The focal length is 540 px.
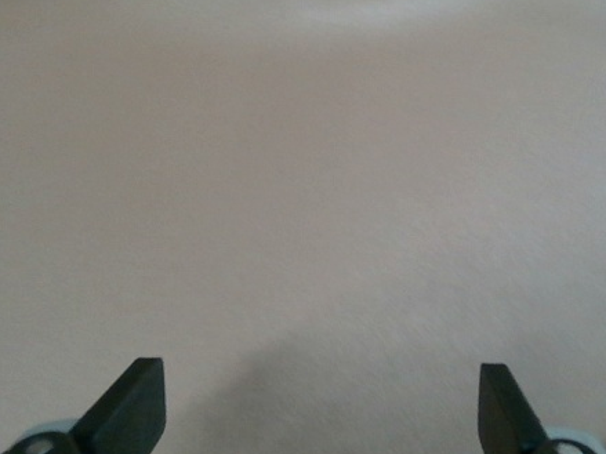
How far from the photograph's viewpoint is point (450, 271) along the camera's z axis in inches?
9.60

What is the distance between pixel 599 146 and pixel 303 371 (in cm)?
20.8

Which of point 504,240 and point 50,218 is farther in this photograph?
point 504,240

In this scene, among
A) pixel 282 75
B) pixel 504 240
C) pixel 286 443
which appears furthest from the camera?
pixel 282 75

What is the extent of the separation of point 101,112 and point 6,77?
0.046 metres

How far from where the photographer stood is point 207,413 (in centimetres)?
20.9

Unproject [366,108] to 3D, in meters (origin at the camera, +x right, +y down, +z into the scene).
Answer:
(0.033, -0.062, 0.274)

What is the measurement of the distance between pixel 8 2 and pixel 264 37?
0.125m

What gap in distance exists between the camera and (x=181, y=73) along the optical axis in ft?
0.879

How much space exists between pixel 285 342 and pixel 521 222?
13.1 centimetres

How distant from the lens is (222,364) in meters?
0.216

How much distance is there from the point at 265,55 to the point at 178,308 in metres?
0.138

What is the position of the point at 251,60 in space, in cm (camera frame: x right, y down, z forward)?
(-2.6, -8.7, 27.6)

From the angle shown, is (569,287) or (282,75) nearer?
(569,287)

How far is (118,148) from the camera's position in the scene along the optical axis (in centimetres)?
24.7

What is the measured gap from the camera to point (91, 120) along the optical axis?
251 millimetres

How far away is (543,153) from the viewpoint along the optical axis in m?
0.278

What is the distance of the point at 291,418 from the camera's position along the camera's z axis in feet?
0.694

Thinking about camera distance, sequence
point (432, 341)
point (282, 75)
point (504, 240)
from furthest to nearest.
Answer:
point (282, 75)
point (504, 240)
point (432, 341)

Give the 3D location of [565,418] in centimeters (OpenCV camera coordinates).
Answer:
(11.2, 8.2, 22.4)

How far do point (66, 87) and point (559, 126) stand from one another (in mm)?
258

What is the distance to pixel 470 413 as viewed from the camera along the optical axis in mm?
220
